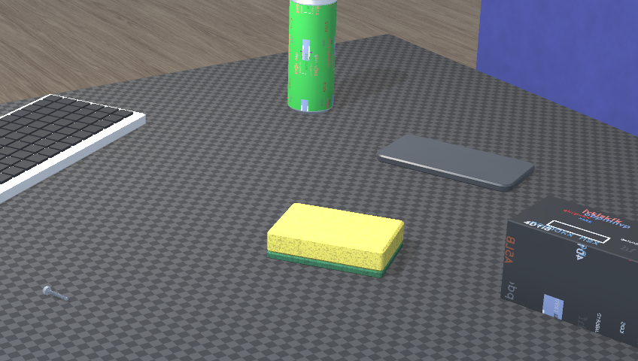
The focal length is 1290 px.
<question>How much is the distance from the sponge @ <335, 240> to the spot at pixel <354, 189>? Reply in plain English.</question>
<answer>The sponge @ <335, 240> and the spot at pixel <354, 189> sit about 0.17 m from each other.</answer>
<question>Give the depth of the sponge @ <335, 240> relative to the camera. Reply in plain English.</question>
<answer>The range from the camera to the sponge @ <335, 240> is 1.12 m.</answer>
<question>Is the spot at pixel <526, 152> located more distant from the camera compared to the spot at pixel <349, 265>?</question>
<answer>yes</answer>
<question>Depth to the phone @ <457, 162>, please. Reply in plain English.</question>
<answer>The phone @ <457, 162> sits 1.33 m from the camera.</answer>
<question>depth from camera for the spot at pixel <186, 253>
Reply in plain English.</question>
<answer>The spot at pixel <186, 253> sits 1.14 m from the camera.</answer>
<question>Which one is deeper in the image, the spot at pixel <487, 174> or the spot at pixel <38, 1>? Reply in plain English.</question>
<answer>From the camera's viewpoint, the farther of the spot at pixel <38, 1> and the spot at pixel <487, 174> is the spot at pixel <38, 1>.</answer>
<question>Distance of the spot at pixel <349, 265> relative to the phone @ <457, 162>? Reply in plain English.</question>
<answer>Taking depth into account, the phone @ <457, 162> and the spot at pixel <349, 265> are 0.26 m apart.</answer>
